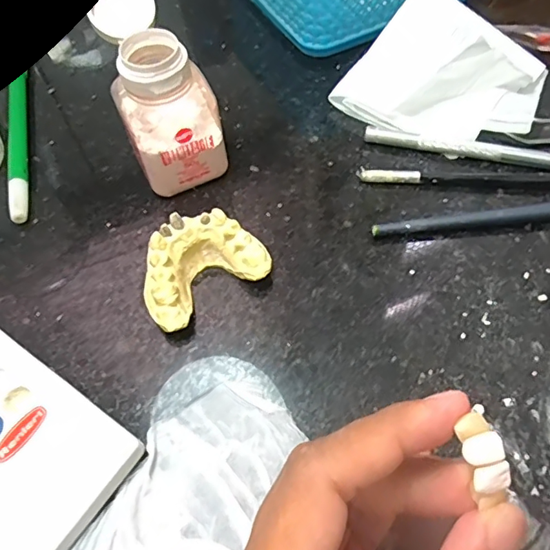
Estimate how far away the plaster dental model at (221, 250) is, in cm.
21.7
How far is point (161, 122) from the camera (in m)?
0.21
